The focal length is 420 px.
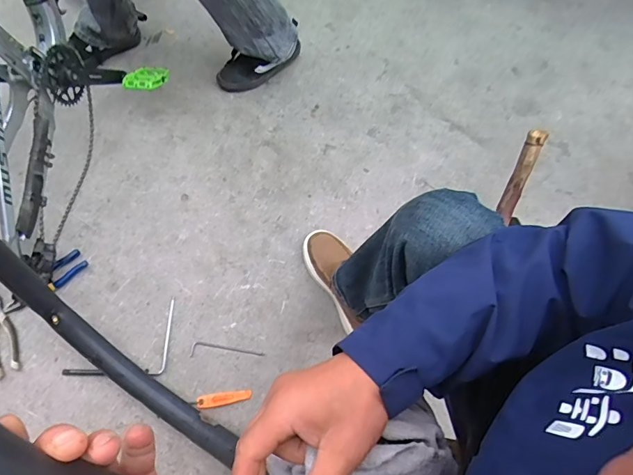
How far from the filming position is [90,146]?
1.030 metres

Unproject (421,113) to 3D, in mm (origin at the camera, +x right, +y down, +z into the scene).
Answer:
(279, -332, 1157)

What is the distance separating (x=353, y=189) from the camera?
1064 millimetres

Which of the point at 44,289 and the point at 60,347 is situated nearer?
the point at 44,289

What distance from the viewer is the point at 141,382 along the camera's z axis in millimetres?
779

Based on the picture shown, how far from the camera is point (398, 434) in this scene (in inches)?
14.14

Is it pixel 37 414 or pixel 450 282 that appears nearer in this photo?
pixel 450 282

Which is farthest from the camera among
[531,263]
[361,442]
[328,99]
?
[328,99]

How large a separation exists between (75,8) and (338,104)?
791 millimetres

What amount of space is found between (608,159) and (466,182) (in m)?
0.350

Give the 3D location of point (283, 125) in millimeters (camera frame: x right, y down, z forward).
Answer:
(-90, -302, 1126)

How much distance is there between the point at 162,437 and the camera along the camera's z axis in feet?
2.652

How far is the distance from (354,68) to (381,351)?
1.028m

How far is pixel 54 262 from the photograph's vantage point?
880 mm

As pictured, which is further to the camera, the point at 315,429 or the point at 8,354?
the point at 8,354

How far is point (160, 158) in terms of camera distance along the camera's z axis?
1.048 meters

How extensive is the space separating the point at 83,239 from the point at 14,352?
10.88 inches

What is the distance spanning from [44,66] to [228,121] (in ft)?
1.410

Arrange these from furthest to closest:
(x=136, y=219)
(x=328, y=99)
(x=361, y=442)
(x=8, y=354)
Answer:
1. (x=328, y=99)
2. (x=136, y=219)
3. (x=8, y=354)
4. (x=361, y=442)

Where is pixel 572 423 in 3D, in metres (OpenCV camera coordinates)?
(0.157, 0.115, 0.275)

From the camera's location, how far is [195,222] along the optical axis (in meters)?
0.984

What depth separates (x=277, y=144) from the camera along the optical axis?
1.097 m

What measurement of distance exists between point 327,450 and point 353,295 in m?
0.460
